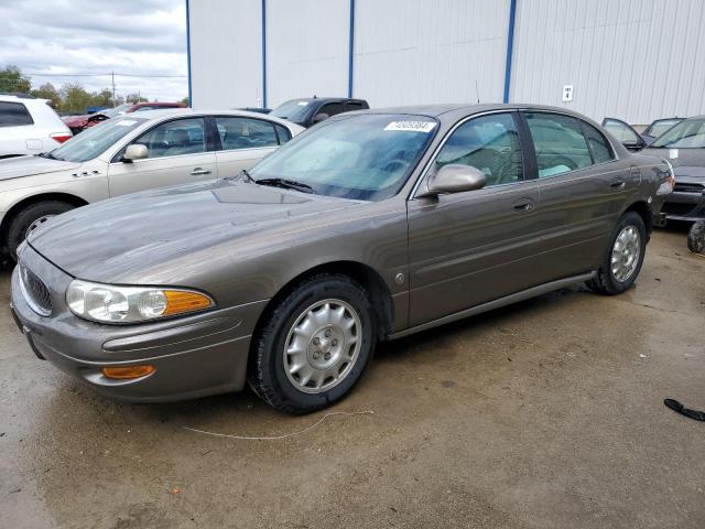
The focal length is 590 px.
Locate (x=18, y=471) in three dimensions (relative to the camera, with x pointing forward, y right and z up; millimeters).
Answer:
(2578, -1468, -907)

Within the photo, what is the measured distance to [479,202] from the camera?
140 inches

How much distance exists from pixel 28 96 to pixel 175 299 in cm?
831

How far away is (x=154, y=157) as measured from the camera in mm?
5977

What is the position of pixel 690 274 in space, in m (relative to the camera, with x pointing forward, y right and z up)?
(5.78, 3.32, -0.10)

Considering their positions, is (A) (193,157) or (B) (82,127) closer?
(A) (193,157)

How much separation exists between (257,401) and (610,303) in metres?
3.13

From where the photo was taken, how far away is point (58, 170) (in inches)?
219

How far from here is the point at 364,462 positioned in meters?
2.63

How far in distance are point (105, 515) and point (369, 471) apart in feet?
3.55

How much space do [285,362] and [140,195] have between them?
1620 millimetres

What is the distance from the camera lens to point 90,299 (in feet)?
8.20

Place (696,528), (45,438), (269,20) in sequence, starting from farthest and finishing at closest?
(269,20) > (45,438) > (696,528)

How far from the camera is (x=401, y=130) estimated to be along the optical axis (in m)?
3.63

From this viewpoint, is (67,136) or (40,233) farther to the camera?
(67,136)

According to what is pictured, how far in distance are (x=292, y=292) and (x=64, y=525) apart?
1320mm

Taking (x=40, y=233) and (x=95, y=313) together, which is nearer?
(x=95, y=313)

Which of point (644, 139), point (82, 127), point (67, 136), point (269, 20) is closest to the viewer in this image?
point (67, 136)

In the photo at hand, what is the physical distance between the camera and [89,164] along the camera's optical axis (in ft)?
18.6

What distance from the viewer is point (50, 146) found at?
8.27 metres

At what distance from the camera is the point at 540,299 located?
193 inches

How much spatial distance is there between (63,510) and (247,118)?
202 inches

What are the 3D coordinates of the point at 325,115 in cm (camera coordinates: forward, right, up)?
(1102, -51, 280)
